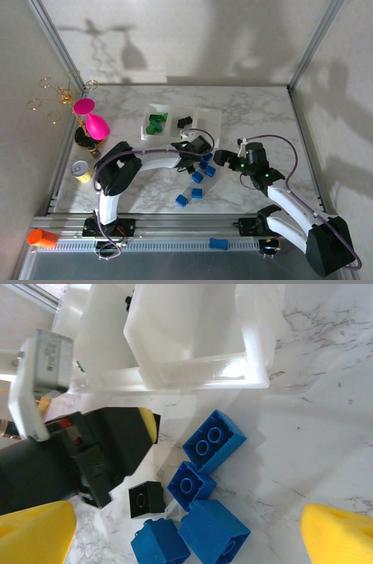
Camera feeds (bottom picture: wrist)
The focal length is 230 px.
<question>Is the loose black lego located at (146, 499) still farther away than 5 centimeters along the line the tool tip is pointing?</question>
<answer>Yes</answer>
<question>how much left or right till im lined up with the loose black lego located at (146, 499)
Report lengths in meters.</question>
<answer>From here, 0.041 meters left.</answer>
